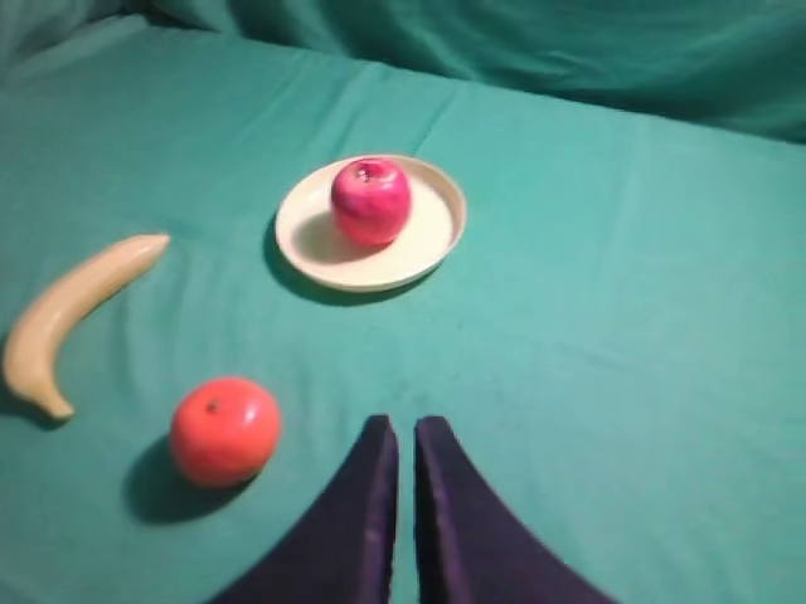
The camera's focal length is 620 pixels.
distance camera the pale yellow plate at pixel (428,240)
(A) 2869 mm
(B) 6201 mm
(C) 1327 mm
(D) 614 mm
(D) 614 mm
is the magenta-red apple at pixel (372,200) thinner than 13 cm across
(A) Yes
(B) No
(A) Yes
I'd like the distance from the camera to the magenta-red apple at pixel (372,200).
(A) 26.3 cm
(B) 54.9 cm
(B) 54.9 cm
